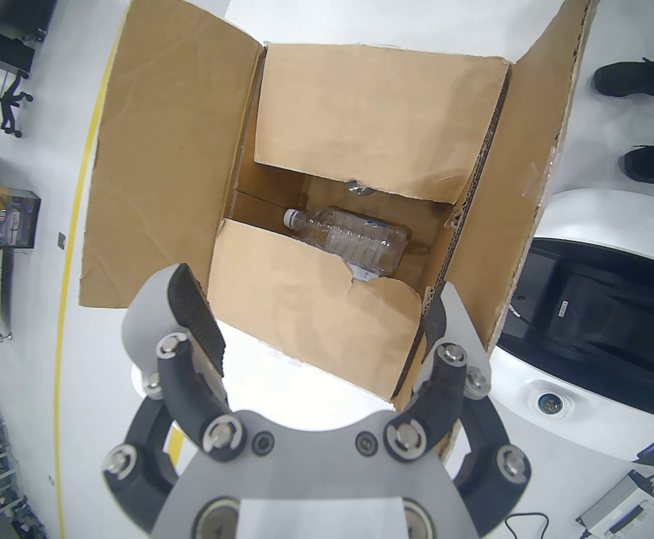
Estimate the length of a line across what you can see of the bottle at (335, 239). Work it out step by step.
Physical size ≈ 18.9 cm
Opposite edges: (283, 223), (399, 259)
Size in the image = √((399 - 283)² + (259 - 223)²) = 121 px
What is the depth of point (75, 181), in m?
1.699
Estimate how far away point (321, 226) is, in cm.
38.3
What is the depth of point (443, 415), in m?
0.068
